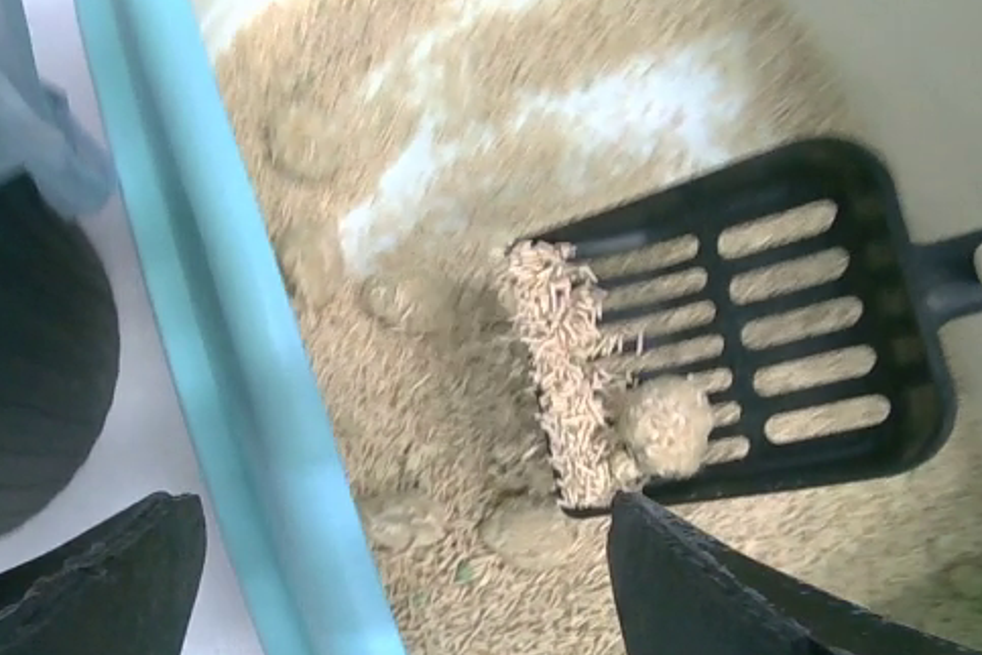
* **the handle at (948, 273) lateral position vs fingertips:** right 14.8 cm
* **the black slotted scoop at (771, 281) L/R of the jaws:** right
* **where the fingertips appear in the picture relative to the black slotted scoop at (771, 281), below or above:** below
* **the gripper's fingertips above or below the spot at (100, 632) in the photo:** above
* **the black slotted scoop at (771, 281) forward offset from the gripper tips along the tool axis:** 10.9 cm
